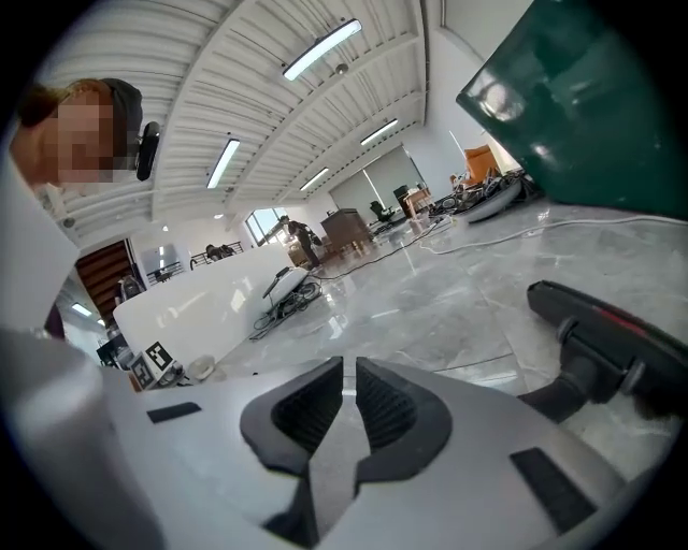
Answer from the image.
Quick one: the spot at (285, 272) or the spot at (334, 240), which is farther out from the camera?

I'd go with the spot at (334, 240).

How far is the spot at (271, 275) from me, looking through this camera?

Maybe 1.32m.

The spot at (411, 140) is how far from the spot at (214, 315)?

They're about 6.44m apart.

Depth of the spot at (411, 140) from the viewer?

I'd estimate 4.14m.

